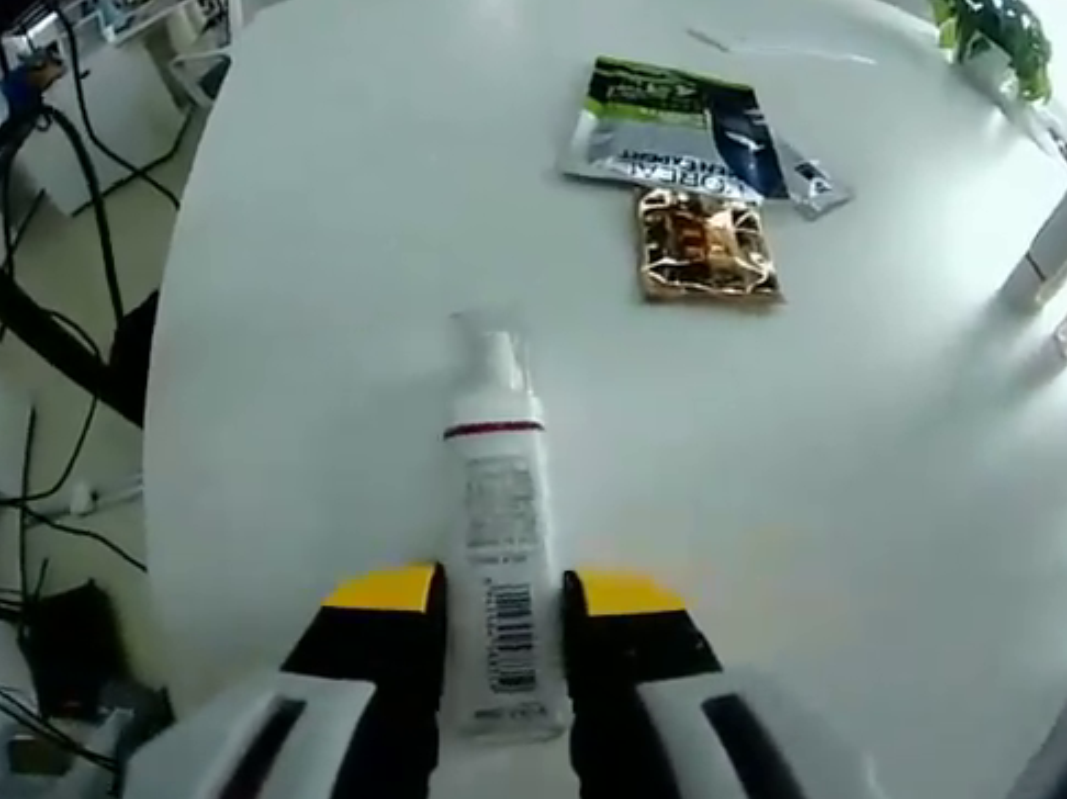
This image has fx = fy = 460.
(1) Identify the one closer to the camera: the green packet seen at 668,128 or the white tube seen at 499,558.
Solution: white tube
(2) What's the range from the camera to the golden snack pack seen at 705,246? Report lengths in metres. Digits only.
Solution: 0.177
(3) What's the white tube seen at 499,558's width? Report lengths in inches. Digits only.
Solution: 1.0
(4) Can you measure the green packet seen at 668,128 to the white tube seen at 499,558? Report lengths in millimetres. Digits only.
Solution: 236
